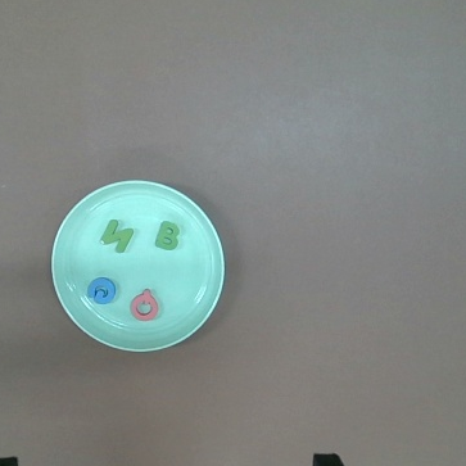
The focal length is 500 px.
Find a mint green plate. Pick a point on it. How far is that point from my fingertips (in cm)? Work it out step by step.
Where the fingertips would meet: at (166, 464), depth ≈ 16.4 cm
Mint green plate: at (138, 261), depth ≈ 58.9 cm
Forward = object depth - fingertip depth = 58.9 - 16.4 = 42.5 cm
Right of the fingertips ≈ -6.2 cm
Down from the fingertips ≈ -8.6 cm
Straight-line distance = √(forward² + right² + down²) = √(42.5² + (-6.2)² + (-8.6)²) = 43.8 cm
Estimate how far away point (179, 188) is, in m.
0.576
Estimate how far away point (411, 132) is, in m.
0.556
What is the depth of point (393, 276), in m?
0.587
